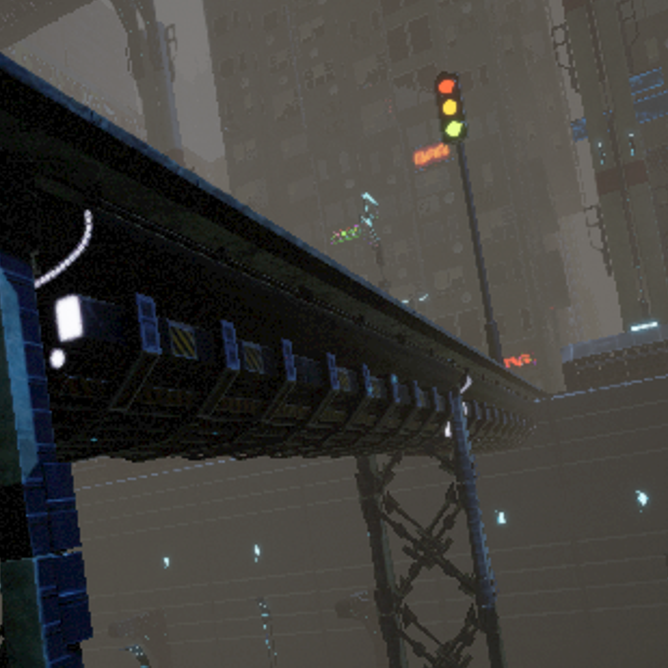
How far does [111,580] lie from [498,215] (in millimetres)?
30472

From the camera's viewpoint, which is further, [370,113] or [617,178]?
[370,113]

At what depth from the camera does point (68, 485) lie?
197 inches

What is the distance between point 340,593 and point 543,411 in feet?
40.8

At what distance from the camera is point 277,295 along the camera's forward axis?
338 inches

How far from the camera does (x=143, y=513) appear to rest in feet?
118

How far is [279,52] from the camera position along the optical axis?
50.7m

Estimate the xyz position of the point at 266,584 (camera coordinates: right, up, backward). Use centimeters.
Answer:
(-326, -1233, -3230)

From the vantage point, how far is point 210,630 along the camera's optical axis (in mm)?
33196

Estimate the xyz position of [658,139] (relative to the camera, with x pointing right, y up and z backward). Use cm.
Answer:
(1701, 979, -3782)

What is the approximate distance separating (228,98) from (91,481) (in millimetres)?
27129

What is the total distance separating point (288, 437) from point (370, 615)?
2170 centimetres

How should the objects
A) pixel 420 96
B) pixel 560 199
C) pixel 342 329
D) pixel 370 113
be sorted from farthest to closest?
pixel 560 199 > pixel 370 113 > pixel 420 96 > pixel 342 329

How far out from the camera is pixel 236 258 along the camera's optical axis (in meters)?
8.47

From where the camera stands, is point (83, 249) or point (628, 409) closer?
point (83, 249)

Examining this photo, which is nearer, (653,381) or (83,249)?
(83,249)

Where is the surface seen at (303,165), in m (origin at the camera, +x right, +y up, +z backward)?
(-1.90, 10.66, -48.46)

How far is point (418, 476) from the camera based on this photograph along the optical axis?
30142 mm

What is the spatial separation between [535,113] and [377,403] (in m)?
44.9

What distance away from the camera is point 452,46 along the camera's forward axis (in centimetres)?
4553

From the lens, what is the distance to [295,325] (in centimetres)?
910

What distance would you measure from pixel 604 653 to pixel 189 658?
66.9 ft

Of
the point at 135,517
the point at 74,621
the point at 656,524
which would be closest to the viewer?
the point at 74,621
